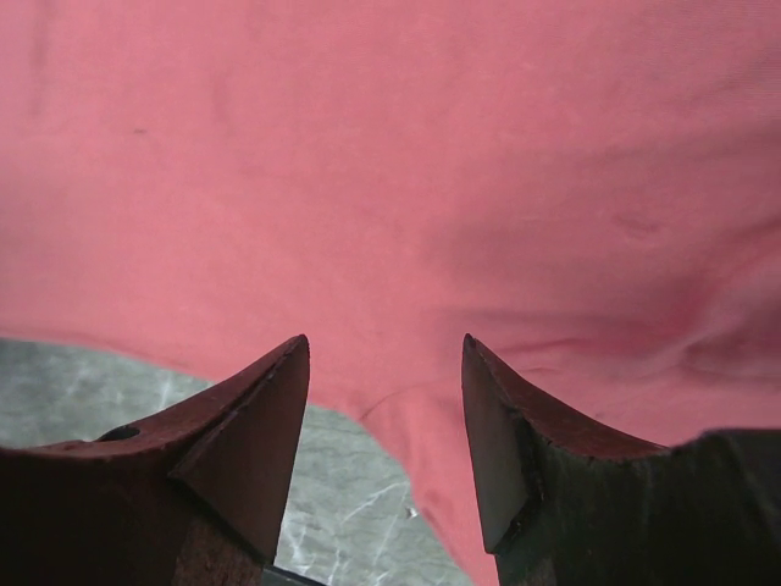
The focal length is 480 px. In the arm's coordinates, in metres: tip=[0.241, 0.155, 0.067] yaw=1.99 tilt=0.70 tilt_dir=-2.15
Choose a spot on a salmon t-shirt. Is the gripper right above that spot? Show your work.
Salmon t-shirt: at (383, 180)
Where the gripper would land: (445, 298)
Gap right in the picture ~ -0.026 m
Gap up in the picture ~ 0.047 m
Picture right, in the arm's axes = (cos(yaw), sin(yaw)) = (cos(1.99), sin(1.99)) = (-0.407, 0.913)
Picture up, in the arm's axes = (-sin(yaw), cos(yaw)) = (-0.913, -0.407)
Move = gap right * picture right + gap up * picture up = -0.026 * (-0.407, 0.913) + 0.047 * (-0.913, -0.407) = (-0.032, -0.043) m
New position = tip + move = (0.241, 0.155) + (-0.032, -0.043) = (0.209, 0.112) m
Length of the move = sqrt((-0.032)**2 + (-0.043)**2) = 0.054 m
Lined up (within 0.02 m)? 0.054 >= 0.02, so no
